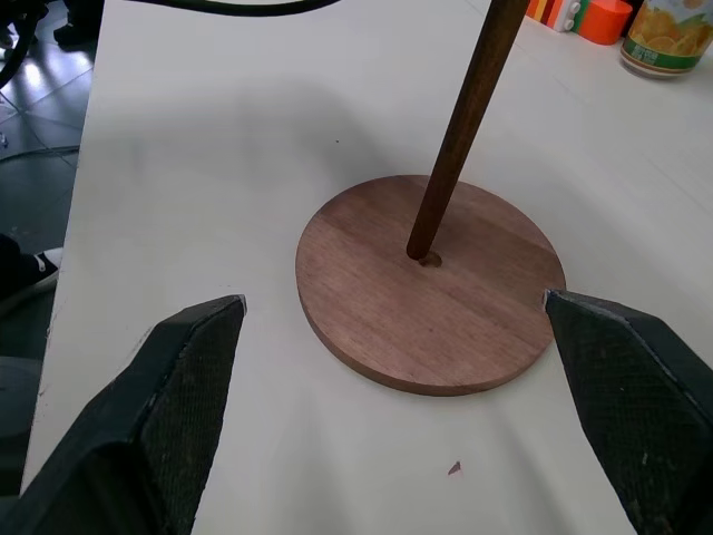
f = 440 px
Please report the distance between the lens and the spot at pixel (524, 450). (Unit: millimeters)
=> 174
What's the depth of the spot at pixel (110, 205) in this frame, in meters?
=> 0.259
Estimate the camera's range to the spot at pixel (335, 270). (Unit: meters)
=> 0.221
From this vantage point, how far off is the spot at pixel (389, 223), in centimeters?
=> 24.4
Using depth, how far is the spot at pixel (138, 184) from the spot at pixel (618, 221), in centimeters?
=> 29.5
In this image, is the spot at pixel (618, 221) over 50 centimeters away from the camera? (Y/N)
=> N
